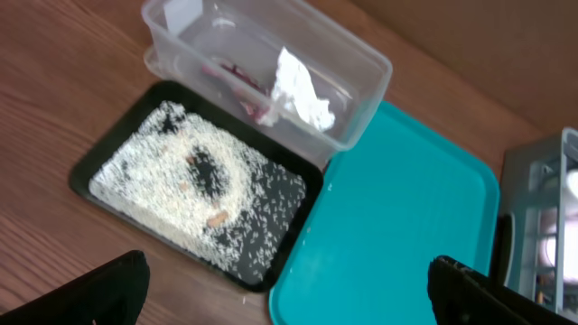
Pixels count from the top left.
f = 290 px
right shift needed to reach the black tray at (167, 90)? Nope.
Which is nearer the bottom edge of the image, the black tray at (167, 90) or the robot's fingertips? The robot's fingertips.
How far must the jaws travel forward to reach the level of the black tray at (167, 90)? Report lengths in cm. 34.6 cm.
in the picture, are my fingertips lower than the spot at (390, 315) Nope.
